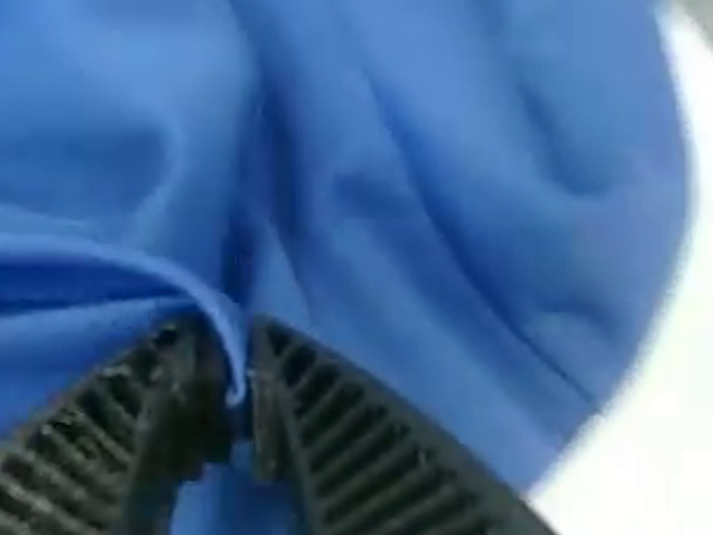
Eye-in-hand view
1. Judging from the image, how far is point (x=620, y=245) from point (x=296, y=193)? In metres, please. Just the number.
0.055
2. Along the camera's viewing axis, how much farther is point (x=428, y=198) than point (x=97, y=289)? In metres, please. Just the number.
0.023
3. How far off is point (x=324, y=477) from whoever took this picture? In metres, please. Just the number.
0.106
